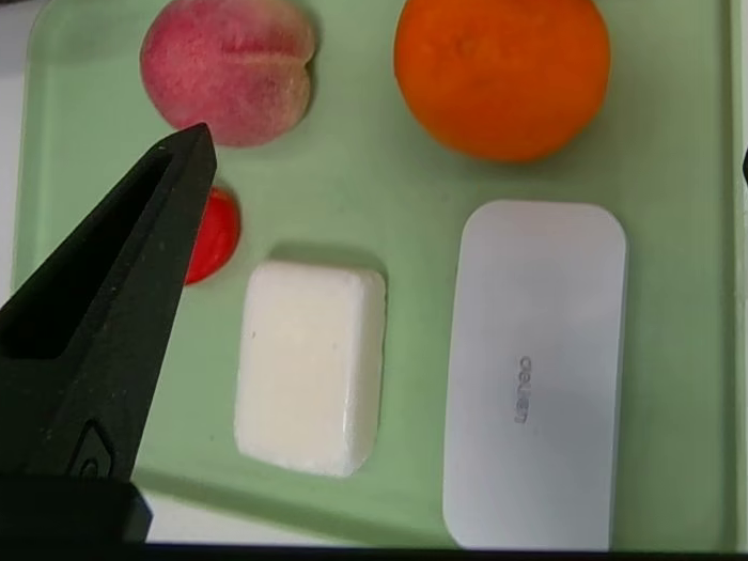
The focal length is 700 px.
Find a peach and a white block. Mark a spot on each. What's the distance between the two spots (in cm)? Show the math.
Peach: at (228, 46), depth ≈ 27.4 cm
White block: at (309, 377), depth ≈ 28.6 cm
Offset in the image plane ≈ 13.7 cm
Depth offset = 28.6 - 27.4 = 1.2 cm
Straight-line distance = √(offset in the image plane² + depth offset²) = √(13.7² + 1.2²) = 13.8 cm
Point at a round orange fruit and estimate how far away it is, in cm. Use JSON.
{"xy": [503, 44], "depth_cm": 21.5}
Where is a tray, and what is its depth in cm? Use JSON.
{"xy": [356, 196], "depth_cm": 31.9}
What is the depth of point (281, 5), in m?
0.302
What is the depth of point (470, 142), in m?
0.235
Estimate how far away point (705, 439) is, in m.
0.246
